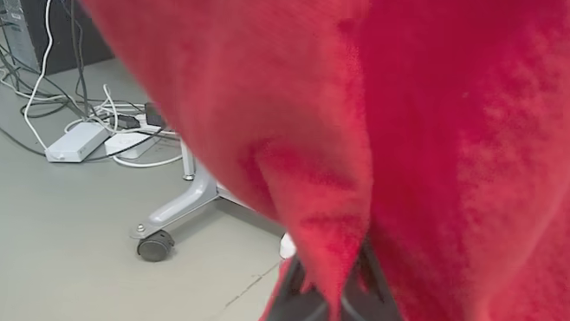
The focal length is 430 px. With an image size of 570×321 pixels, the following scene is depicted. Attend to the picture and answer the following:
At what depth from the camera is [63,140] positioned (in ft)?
4.040

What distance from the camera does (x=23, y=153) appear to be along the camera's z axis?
1216mm

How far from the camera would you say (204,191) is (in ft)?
2.971

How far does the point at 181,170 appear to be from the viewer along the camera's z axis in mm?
1152

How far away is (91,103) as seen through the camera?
1.487 meters

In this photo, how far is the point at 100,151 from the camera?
1.222 meters

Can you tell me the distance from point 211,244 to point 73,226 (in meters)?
0.299

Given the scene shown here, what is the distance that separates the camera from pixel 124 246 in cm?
87.5

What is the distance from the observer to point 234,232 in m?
0.918

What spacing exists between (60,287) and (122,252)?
0.123 meters

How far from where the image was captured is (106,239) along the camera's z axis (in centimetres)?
89.6

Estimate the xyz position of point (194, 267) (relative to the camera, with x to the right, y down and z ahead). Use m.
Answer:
(-0.173, 0.205, 0.817)

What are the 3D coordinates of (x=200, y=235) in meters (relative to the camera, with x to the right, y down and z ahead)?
(-0.177, 0.159, 0.907)

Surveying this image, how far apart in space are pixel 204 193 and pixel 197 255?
13.2cm

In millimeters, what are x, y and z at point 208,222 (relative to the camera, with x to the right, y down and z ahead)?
(-167, 137, 947)
